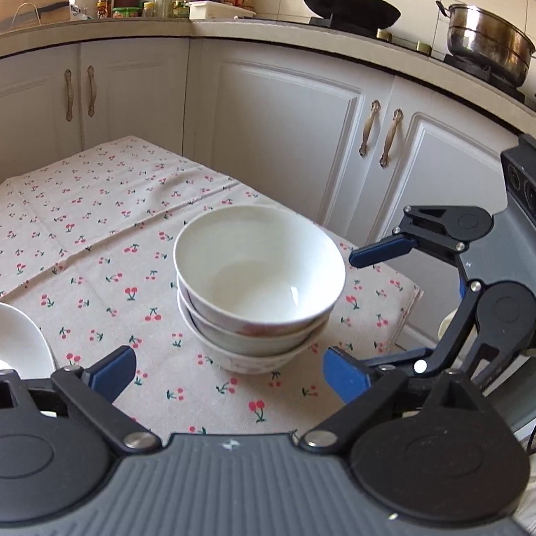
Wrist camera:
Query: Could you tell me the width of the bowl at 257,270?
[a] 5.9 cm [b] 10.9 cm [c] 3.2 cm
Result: b
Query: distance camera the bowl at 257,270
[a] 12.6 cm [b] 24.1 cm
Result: b
